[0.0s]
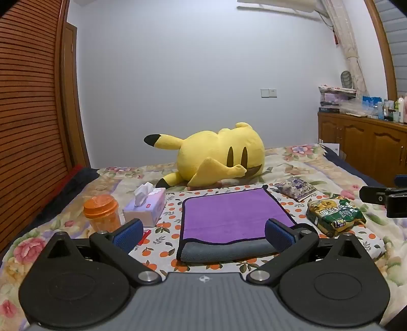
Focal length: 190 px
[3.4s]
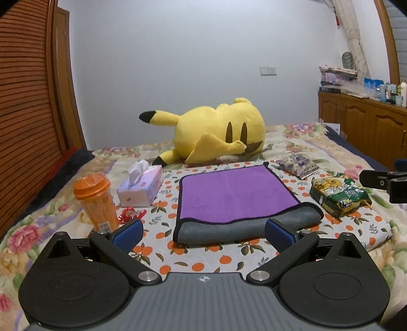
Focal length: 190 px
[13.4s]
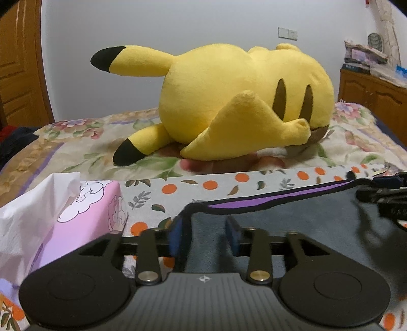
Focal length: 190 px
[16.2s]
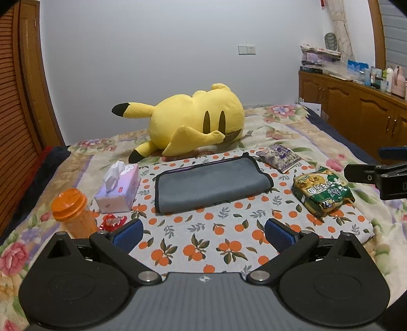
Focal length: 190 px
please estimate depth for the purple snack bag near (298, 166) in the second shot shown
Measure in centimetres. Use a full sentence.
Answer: The purple snack bag near (298, 166) in the second shot shown has a depth from the camera of 54.5 cm.
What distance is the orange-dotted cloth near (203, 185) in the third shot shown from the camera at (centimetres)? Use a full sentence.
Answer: Measured from the camera, the orange-dotted cloth near (203, 185) in the third shot shown is 26.2 cm away.
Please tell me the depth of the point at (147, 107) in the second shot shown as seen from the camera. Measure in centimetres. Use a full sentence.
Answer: In camera coordinates, the point at (147, 107) in the second shot shown has a depth of 166.1 cm.
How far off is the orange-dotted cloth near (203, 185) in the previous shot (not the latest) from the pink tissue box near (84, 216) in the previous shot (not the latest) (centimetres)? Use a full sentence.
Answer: The pink tissue box near (84, 216) in the previous shot (not the latest) and the orange-dotted cloth near (203, 185) in the previous shot (not the latest) are 16.4 cm apart.
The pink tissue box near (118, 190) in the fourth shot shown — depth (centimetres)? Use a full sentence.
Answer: The z-distance from the camera to the pink tissue box near (118, 190) in the fourth shot shown is 43.7 cm.
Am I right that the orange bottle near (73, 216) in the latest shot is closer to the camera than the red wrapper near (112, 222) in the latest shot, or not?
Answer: yep
